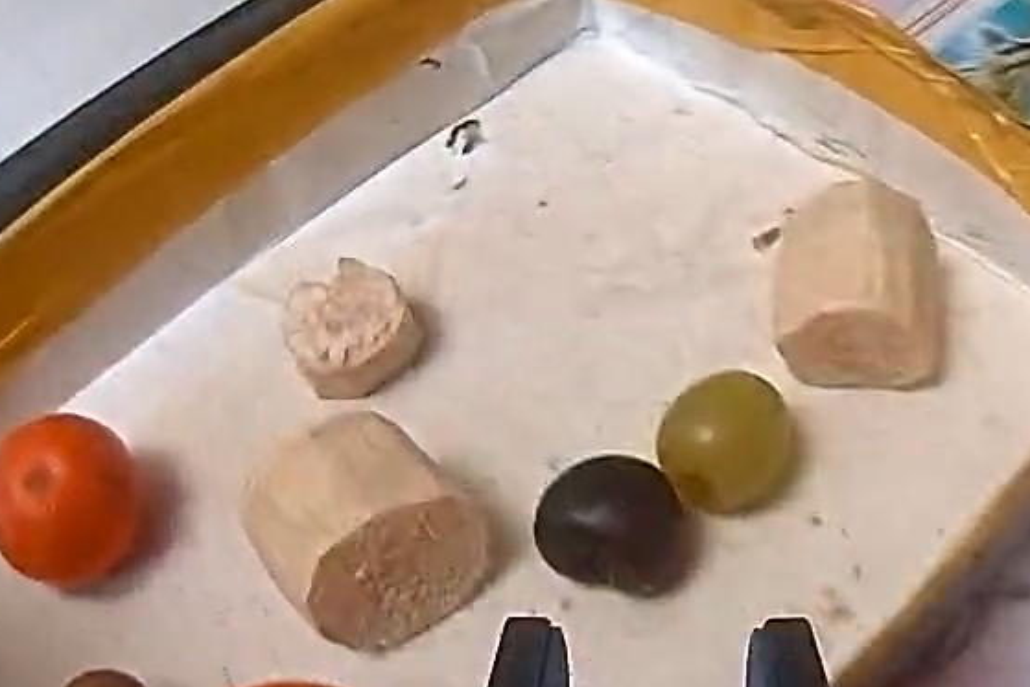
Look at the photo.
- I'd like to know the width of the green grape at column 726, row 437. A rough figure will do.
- 24 mm
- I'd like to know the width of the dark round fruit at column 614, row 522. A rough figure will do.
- 28 mm
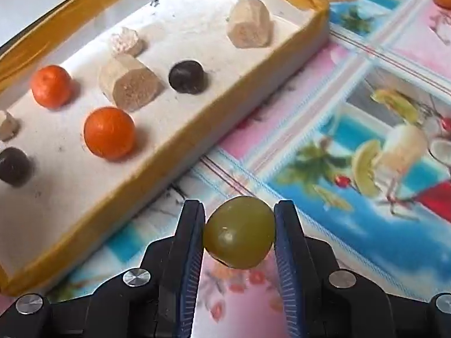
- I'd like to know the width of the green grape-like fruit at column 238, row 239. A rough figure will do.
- 23 mm
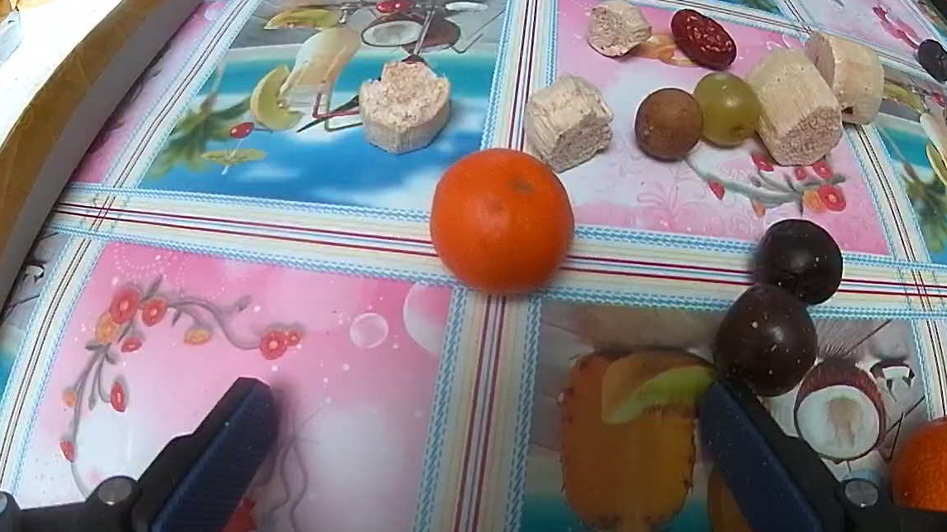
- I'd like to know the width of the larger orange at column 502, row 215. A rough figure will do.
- 32 mm
